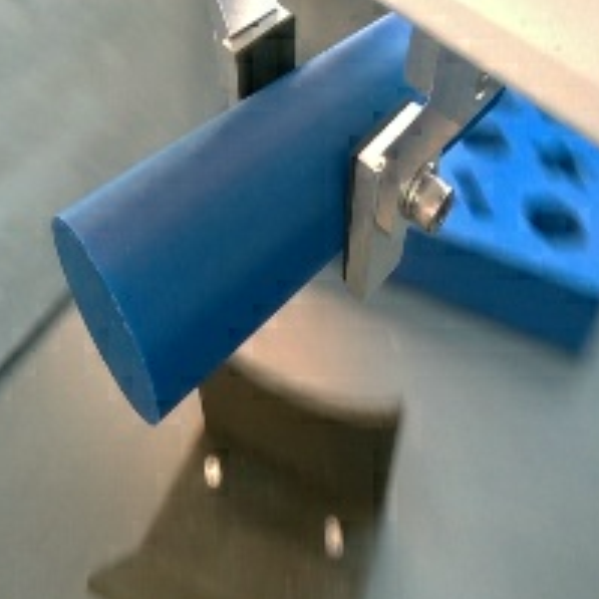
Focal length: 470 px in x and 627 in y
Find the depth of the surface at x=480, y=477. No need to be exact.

Estimated at 0.29 m.

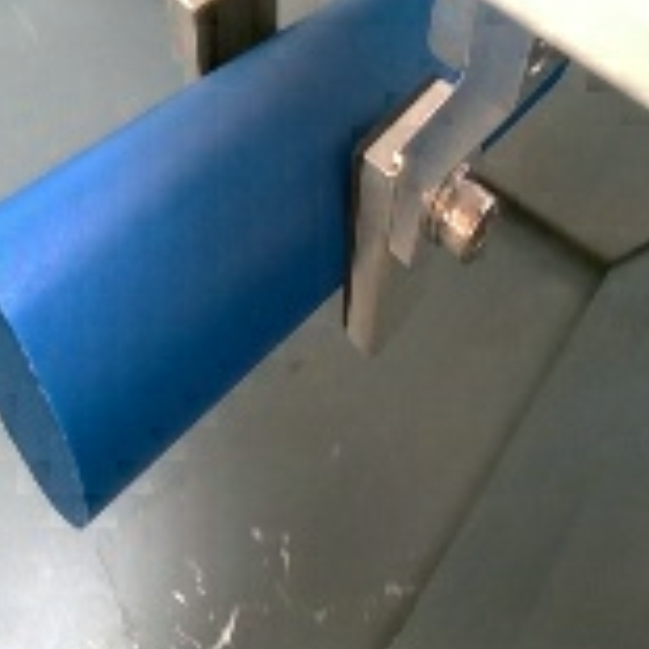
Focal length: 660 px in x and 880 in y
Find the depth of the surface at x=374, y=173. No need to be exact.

Estimated at 0.11 m.

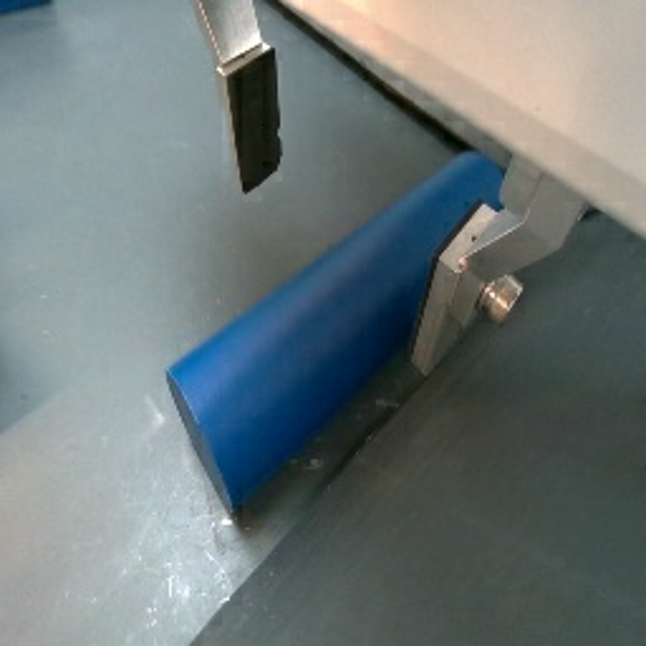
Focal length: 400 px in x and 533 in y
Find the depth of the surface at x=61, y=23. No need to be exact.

Estimated at 0.29 m.

